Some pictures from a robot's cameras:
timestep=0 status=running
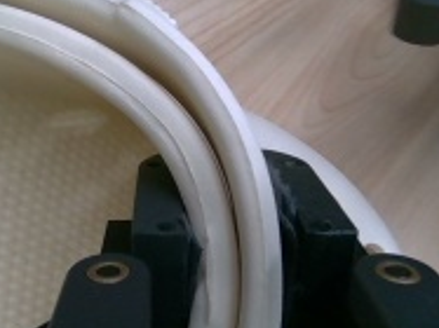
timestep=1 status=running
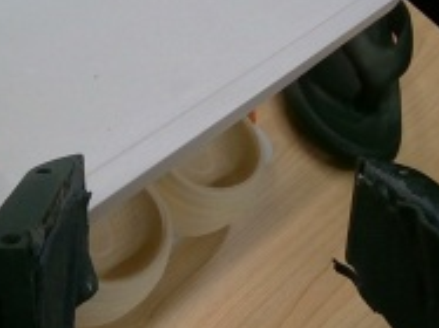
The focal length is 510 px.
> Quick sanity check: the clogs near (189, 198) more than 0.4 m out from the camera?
No
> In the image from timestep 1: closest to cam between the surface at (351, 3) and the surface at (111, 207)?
The surface at (111, 207) is closest.
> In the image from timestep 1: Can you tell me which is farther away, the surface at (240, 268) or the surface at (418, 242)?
The more distant is the surface at (240, 268).
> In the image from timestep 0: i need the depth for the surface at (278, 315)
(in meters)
Depth: 0.079 m.
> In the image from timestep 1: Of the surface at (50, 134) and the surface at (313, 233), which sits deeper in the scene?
I think the surface at (313, 233).
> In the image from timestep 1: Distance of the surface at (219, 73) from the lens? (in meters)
The depth is 0.190 m.
